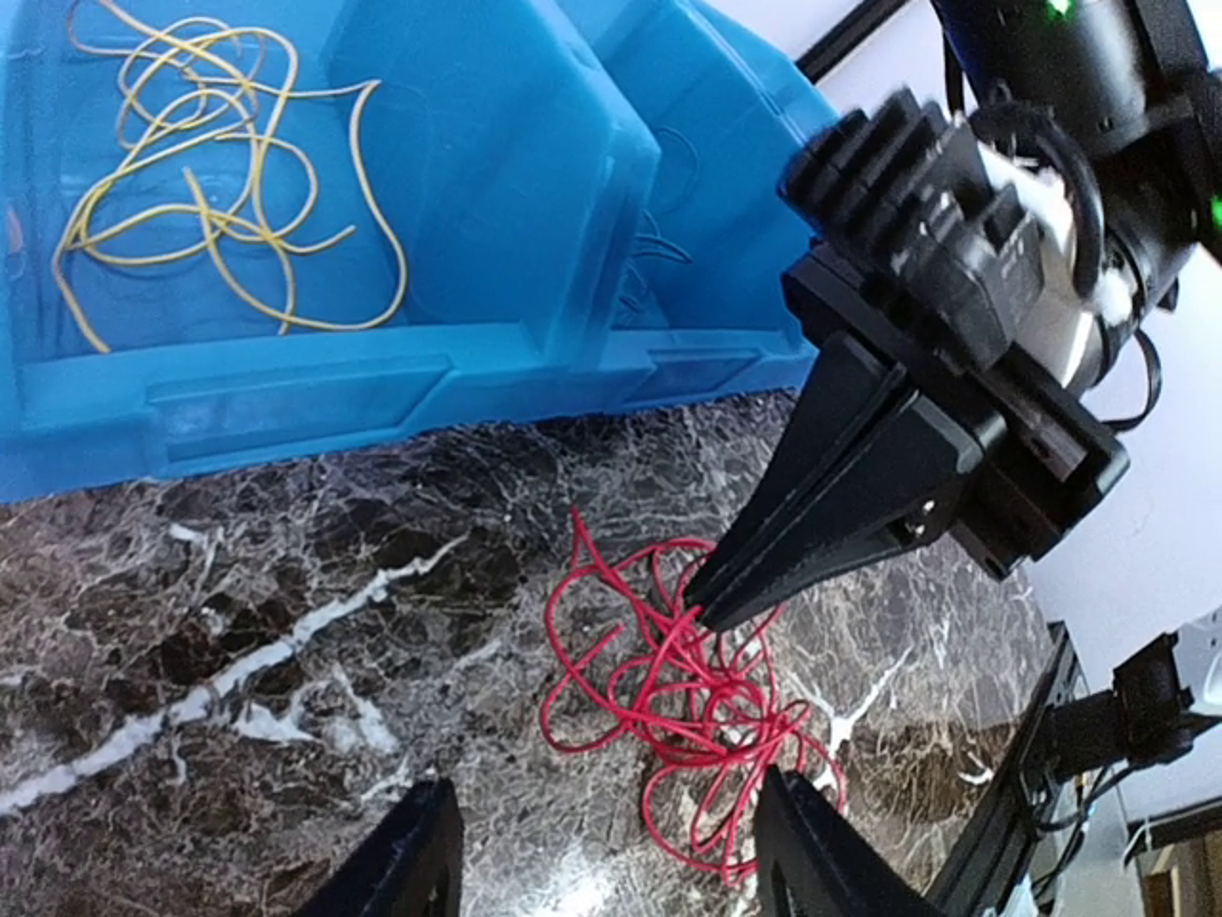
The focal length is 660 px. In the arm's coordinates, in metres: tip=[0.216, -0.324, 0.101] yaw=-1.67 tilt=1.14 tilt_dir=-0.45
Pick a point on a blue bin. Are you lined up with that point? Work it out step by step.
Blue bin: pixel (531, 176)
Where the gripper would land if lowered straight down: (406, 820)
Error right in the picture ≈ -0.022 m (measured in the arm's xy plane; from this camera angle, the point appears right of the landing spot)
Error up in the picture ≈ 0.152 m
Picture right, in the arm's axes = (cos(yaw), sin(yaw)) = (cos(-1.67), sin(-1.67)) = (-0.099, -0.995)
Picture up, in the arm's axes = (-sin(yaw), cos(yaw)) = (0.995, -0.099)
Move = error right · picture right + error up · picture up = -0.022 · (-0.099, -0.995) + 0.152 · (0.995, -0.099) = (0.153, 0.007) m
Goal = tip + move = (0.216, -0.324) + (0.153, 0.007) = (0.369, -0.317) m
Distance to move = √(0.153² + 0.007²) = 0.153 m
Lined up (within 0.02 m)? 0.153 ≥ 0.02, so no
